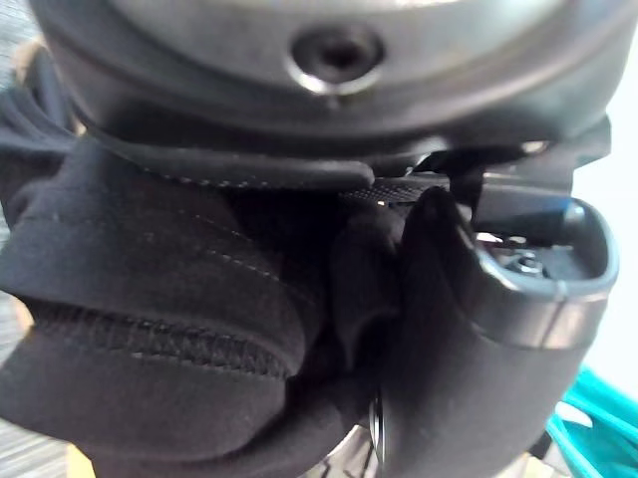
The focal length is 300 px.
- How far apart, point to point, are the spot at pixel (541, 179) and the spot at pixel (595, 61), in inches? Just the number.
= 0.8
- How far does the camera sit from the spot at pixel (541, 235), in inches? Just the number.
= 2.4
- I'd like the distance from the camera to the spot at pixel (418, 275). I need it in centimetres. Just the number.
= 6.5
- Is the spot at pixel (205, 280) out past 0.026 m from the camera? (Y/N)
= Y
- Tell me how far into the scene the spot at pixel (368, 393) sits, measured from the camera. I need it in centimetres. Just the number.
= 7.9
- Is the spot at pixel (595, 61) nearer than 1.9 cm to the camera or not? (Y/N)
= N
